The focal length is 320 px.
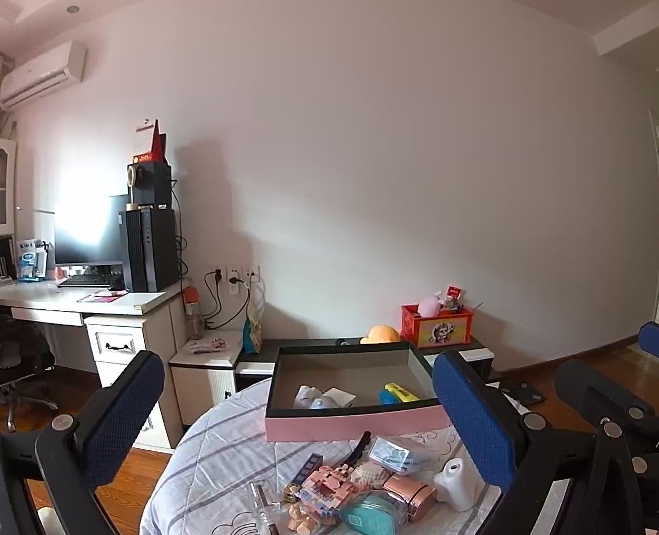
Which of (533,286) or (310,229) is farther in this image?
(533,286)

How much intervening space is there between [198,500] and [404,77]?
75.56 inches

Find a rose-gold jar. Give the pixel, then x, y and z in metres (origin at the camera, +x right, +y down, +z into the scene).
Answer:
(411, 489), at (0.095, 0.240, 0.284)

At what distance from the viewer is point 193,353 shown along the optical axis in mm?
1337

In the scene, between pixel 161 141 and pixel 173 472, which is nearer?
pixel 173 472

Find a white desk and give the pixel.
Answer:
(90,309)

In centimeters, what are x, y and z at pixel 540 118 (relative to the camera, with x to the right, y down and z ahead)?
(141.5, -94.4, 162.5)

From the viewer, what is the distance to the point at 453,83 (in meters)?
1.568

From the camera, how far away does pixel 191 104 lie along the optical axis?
1.484 metres

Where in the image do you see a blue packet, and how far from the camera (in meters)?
(395, 454), 0.324 meters

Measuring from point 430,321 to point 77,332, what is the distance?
2121mm

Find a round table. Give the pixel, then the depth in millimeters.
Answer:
(208,518), 262 millimeters

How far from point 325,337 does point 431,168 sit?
1.062 meters

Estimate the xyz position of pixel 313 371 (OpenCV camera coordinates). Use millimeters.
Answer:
(-30, 216, 649)

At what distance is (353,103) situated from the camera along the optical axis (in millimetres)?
1551

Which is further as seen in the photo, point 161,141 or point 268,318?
point 268,318

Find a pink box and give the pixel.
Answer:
(355,423)

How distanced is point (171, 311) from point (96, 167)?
1.038 m

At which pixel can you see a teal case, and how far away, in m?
[374, 515], 0.252 m

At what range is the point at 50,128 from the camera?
1.406 m

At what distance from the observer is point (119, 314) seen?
106.3cm

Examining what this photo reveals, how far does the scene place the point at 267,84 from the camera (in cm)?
150.4

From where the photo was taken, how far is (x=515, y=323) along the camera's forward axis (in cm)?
176.9
